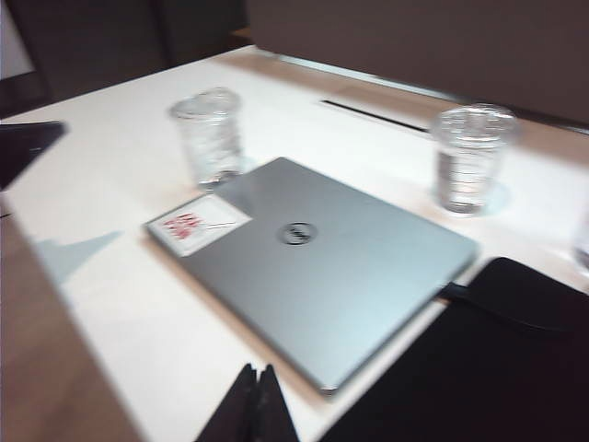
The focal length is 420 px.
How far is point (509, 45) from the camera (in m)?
0.667
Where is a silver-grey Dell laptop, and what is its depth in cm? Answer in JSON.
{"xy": [324, 266], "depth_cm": 42.7}
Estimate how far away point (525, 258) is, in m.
0.442
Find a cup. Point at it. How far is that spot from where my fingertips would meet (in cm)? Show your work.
Where the fingertips would meet: pixel (260, 382), depth ≈ 9.6 cm
Cup: pixel (471, 133), depth ≈ 45.2 cm
Forward = object depth − fingertip depth = 45.2 − 9.6 = 35.6 cm
Right of the fingertips ≈ 19.4 cm
Down from the fingertips ≈ -12.9 cm
Total distance = √(forward² + right² + down²) = √(35.6² + 19.4² + (-12.9)²) = 42.5 cm
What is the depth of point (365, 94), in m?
0.869
